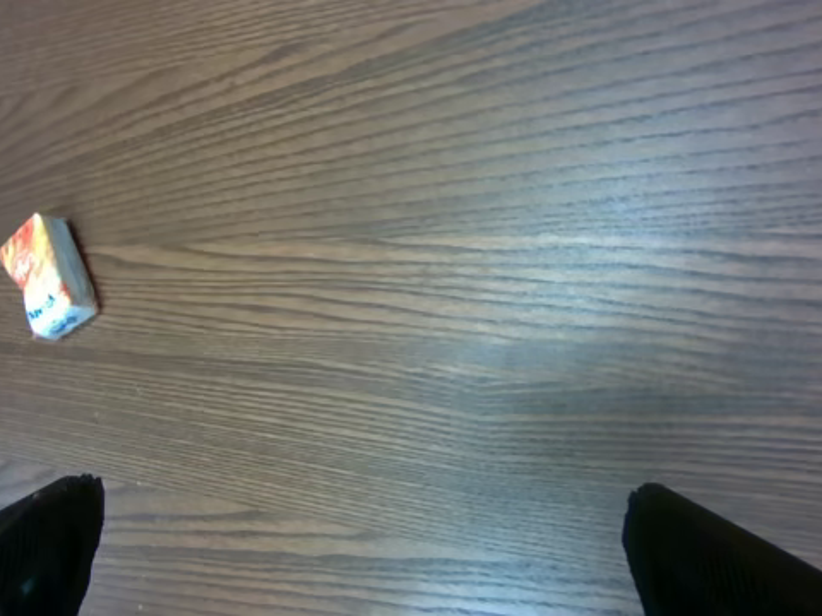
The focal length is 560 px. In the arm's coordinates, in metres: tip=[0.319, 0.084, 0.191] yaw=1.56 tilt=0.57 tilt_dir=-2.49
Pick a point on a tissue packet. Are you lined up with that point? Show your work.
Tissue packet: pixel (38, 254)
Going straight down, the gripper lands at: (510, 379)
Gap right in the image ≈ -0.317 m
Gap up in the image ≈ 0.072 m
Image right, in the arm's axes = (cos(yaw), sin(yaw)) = (cos(1.56), sin(1.56)) = (0.011, 1.000)
Image up, in the arm's axes = (-sin(yaw), cos(yaw)) = (-1.000, 0.011)
Move = gap right * image right + gap up * image up = -0.317 * (0.011, 1.000) + 0.072 * (-1.000, 0.011) = (-0.075, -0.316) m
Target = tip + move = (0.319, 0.084) + (-0.075, -0.316) = (0.244, -0.232) m
Distance to move = sqrt((-0.075)^2 + (-0.316)^2) = 0.325 m
Lined up (within 0.02 m)? 0.325 >= 0.02, so no
